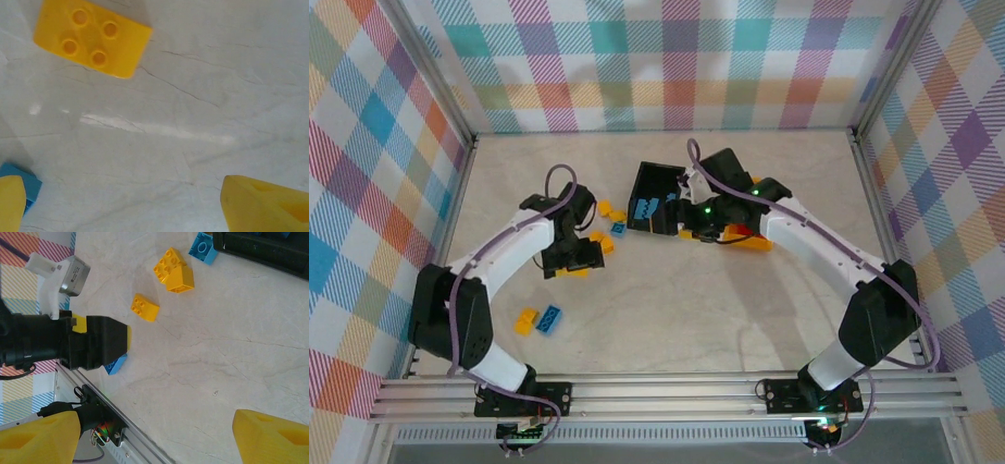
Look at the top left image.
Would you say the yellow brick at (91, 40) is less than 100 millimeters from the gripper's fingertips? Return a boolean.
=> true
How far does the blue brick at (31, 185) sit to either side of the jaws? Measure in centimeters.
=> 6.3 centimeters left
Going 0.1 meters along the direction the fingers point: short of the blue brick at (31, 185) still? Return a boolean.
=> false
